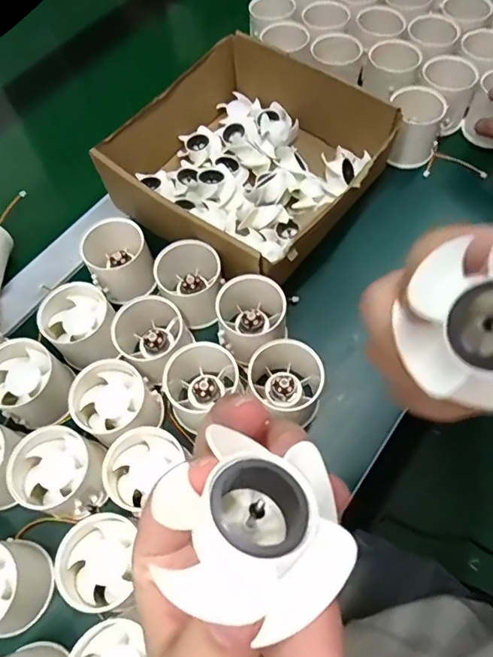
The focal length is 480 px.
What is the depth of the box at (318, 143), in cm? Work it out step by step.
Edge pixels: (318, 69), (165, 240)
Real size ≈ 20.5 cm
Size in the image = √((318 - 165)² + (240 - 69)²) = 229 px
Distance = focal length · real size / size in the image = 480 · 20.5 / 229 = 43.0 cm
